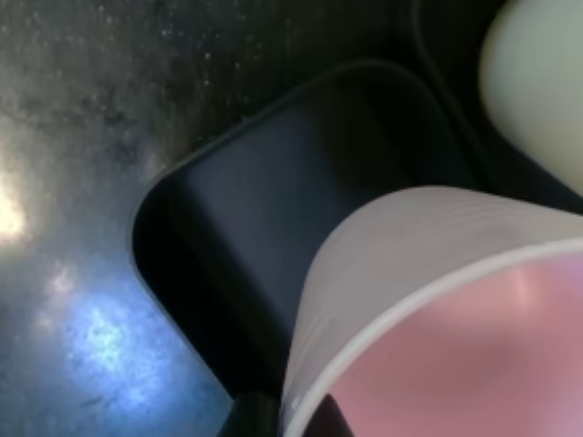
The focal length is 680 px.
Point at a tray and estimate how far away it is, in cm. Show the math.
Pixel: (352, 142)
Endpoints: (179, 325), (424, 85)
Apparent size = √((424 - 179)² + (325 - 85)²) = 343 px
True size ≈ 10.8 cm
Depth = focal length · true size / apparent size = 680 · 10.8 / 343 = 21.4 cm
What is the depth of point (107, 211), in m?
0.210
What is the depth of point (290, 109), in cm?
20.6
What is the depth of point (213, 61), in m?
0.203
